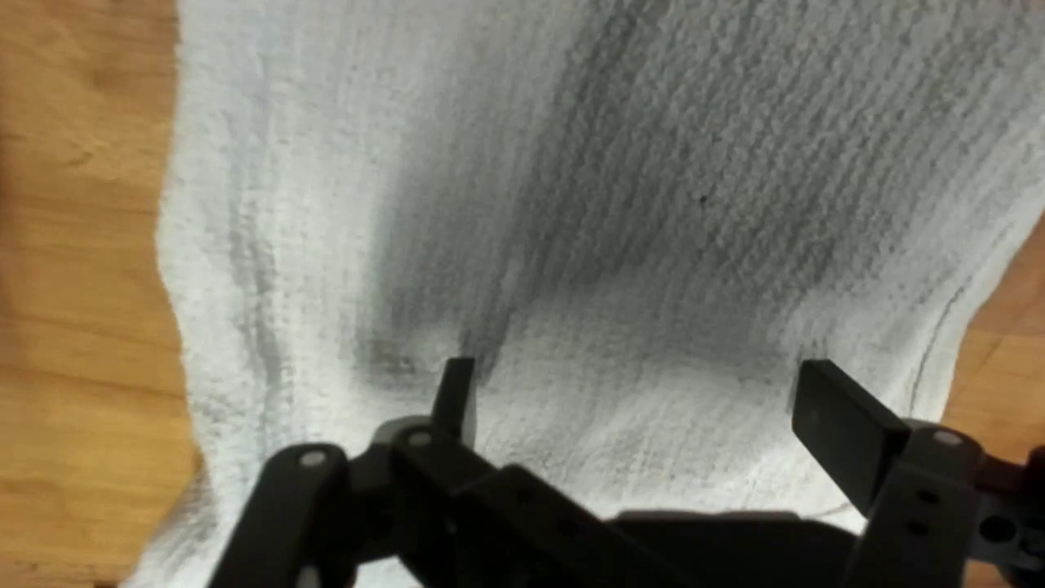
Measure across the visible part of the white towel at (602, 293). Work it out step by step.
True span ≈ 23.1 cm
Endpoints: (170, 293), (987, 293)
Span in pixels = 987 - 170 = 817 px
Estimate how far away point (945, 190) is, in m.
0.157
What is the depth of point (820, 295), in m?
0.171
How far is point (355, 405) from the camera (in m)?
0.184
